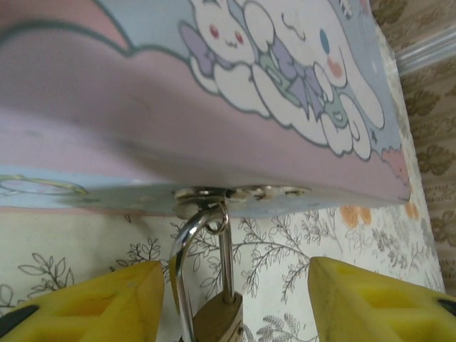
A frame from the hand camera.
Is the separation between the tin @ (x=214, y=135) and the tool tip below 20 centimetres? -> yes
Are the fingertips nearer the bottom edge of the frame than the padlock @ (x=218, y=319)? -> No.
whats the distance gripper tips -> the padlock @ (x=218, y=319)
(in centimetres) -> Around 2.0 centimetres, I'd say.
